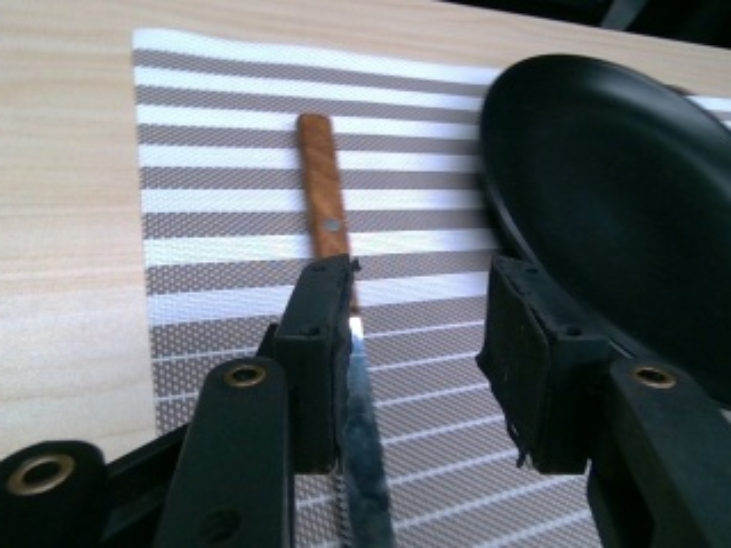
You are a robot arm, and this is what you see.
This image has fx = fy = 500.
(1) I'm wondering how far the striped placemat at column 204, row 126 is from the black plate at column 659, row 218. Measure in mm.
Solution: 233 mm.
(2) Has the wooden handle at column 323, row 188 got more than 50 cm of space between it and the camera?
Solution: No.
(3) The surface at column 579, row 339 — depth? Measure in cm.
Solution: 7.3 cm.
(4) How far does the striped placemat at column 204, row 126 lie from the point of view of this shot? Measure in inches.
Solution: 8.3 in.
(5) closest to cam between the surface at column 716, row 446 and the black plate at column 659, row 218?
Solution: The surface at column 716, row 446.
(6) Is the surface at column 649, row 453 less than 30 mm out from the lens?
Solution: No.
